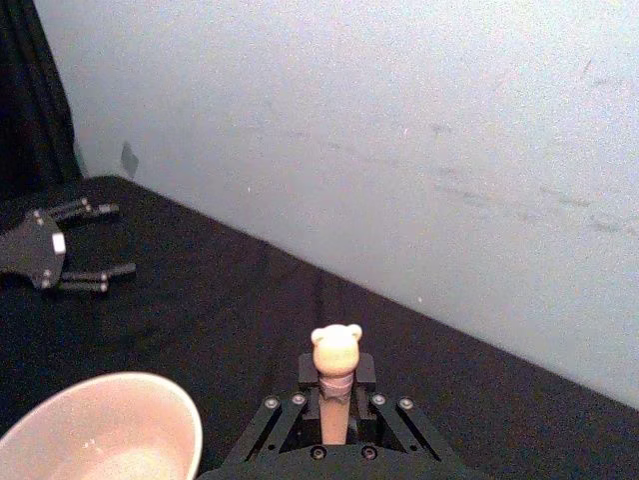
<question>Of the spot at pixel (x=405, y=130) and the spot at (x=95, y=431), which is a longer way from the camera?</question>
<answer>The spot at pixel (x=405, y=130)</answer>
<question>Which is at a greater distance from the camera, the spot at (x=336, y=354) or the spot at pixel (x=354, y=263)?</question>
<answer>The spot at pixel (x=354, y=263)</answer>
<question>Answer this for the image: the spot at pixel (x=324, y=340) closer to the camera than the spot at pixel (x=48, y=362)? Write 1 for yes and 0 for no.</question>
<answer>1</answer>
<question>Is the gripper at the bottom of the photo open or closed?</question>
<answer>It is mostly closed, with its jaws around a pale object.</answer>
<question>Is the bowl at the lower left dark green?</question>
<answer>No, the bowl is a pale, pinkish-white colour.</answer>
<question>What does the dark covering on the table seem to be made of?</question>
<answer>It seems to be made of fabric.</answer>
<question>Tell me how far into the scene the spot at pixel (x=227, y=40) sits, measured from the camera. Round it.</question>
<answer>50 centimetres</answer>
